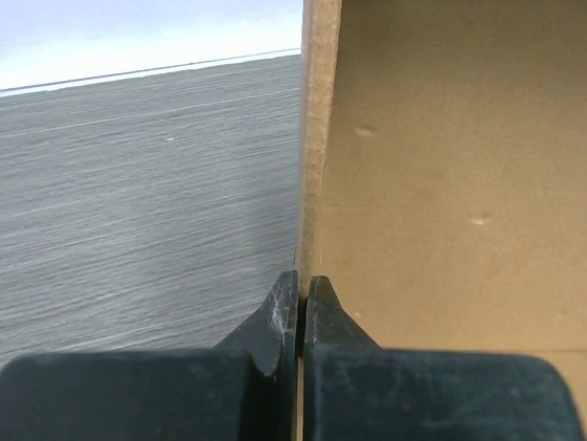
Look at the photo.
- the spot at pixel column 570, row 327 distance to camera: 20.1cm
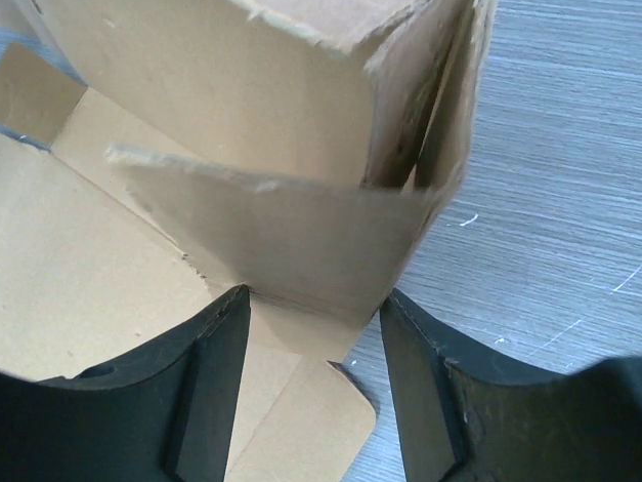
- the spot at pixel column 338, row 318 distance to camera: 16.6cm
